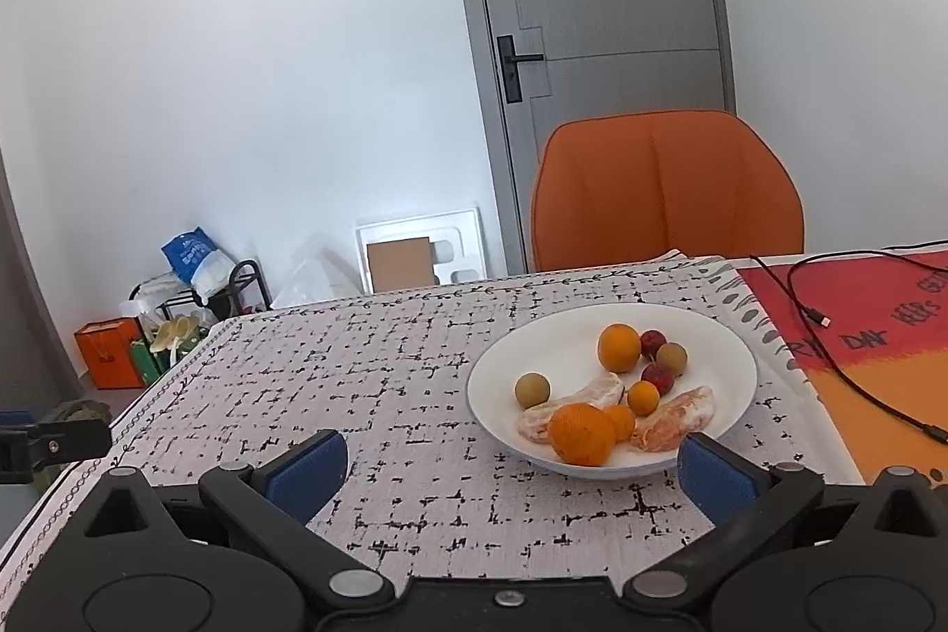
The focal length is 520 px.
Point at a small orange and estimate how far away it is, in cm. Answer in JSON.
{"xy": [619, 342], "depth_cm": 39.7}
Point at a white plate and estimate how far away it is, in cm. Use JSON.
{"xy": [554, 345], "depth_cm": 43.1}
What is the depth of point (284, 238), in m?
1.921
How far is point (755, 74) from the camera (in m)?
1.392
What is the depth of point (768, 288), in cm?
51.2
